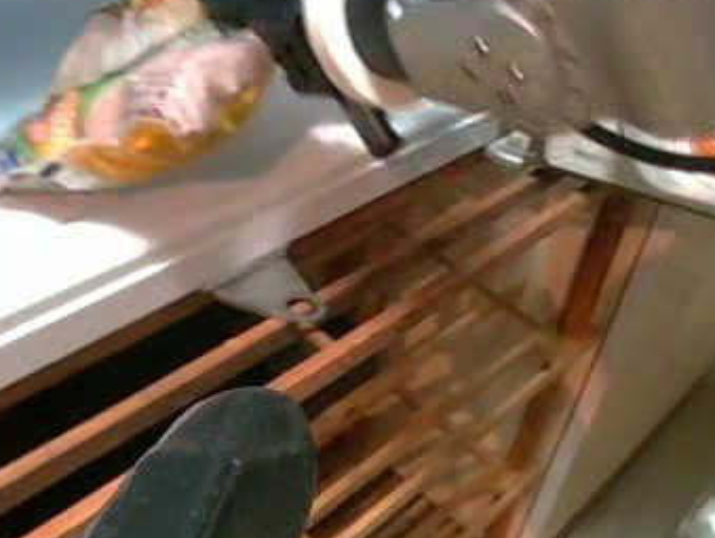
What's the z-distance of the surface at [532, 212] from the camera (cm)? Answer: 47.7 cm.
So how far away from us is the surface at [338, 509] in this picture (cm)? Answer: 54.7 cm.
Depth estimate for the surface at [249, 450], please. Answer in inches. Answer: 3.2 in.
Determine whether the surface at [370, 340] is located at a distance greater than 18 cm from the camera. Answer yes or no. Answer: Yes.
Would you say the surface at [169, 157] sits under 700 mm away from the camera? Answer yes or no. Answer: Yes.
